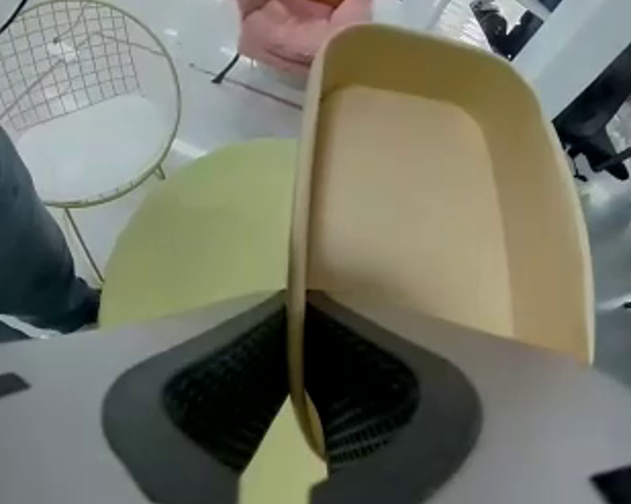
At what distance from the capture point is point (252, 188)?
0.51 metres

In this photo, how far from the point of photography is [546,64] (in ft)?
2.97

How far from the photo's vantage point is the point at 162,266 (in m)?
0.43

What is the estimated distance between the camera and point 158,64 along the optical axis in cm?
137.6

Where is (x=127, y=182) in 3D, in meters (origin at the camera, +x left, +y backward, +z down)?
(0.468, -0.682, -0.146)

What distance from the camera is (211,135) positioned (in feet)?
4.46

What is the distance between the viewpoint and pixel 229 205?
1.597 ft

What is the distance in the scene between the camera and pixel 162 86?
134.8 cm

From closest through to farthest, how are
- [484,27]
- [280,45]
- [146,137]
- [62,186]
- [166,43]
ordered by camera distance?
[62,186]
[146,137]
[280,45]
[166,43]
[484,27]

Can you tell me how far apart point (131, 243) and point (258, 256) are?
0.19 m

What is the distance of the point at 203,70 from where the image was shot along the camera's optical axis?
145.8cm

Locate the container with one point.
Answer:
(446, 174)

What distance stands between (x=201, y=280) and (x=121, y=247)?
0.415ft

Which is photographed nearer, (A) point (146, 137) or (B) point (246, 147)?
(B) point (246, 147)

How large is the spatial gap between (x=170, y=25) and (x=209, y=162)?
1769mm

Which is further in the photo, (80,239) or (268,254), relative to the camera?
(80,239)

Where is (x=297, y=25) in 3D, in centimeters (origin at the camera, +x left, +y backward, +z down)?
(8.9, -123.6, -110.7)

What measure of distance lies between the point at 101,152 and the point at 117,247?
44.1cm

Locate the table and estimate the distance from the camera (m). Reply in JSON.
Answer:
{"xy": [197, 243], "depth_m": 0.454}
